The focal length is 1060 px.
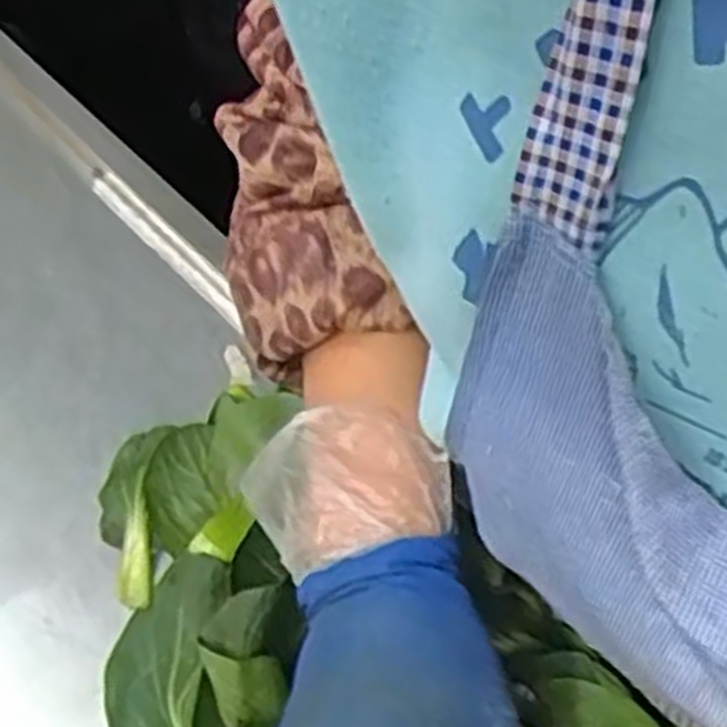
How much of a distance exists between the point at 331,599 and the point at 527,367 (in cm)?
12.0

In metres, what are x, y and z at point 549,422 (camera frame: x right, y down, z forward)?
(0.050, 0.016, 0.283)

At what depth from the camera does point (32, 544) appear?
1.681 feet

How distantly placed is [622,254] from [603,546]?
89mm

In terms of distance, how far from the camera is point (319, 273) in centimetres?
39.5

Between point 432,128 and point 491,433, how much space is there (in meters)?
0.092

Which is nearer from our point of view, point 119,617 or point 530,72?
point 530,72

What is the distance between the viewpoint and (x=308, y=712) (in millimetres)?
336

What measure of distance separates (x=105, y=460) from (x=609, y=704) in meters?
0.271

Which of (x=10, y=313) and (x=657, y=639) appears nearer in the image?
(x=657, y=639)

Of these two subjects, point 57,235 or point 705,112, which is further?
point 57,235

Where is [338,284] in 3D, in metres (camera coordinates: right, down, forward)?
(-0.009, -0.029, 0.390)

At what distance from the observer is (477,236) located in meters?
0.273

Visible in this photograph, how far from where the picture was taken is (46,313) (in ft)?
1.912

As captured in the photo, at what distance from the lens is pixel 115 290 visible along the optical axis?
590 millimetres

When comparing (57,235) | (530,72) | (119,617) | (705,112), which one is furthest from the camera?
(57,235)

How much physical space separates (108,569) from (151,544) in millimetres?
25

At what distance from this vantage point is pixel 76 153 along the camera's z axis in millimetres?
653

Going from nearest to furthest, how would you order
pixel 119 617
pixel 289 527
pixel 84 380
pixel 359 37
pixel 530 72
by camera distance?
pixel 530 72 < pixel 359 37 < pixel 289 527 < pixel 119 617 < pixel 84 380

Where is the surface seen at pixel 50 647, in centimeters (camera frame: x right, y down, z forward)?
(-13.9, 12.7, 48.6)

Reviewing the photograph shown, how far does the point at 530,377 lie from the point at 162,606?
26.8 cm

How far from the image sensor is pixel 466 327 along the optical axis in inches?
11.66

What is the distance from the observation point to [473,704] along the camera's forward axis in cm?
32.2
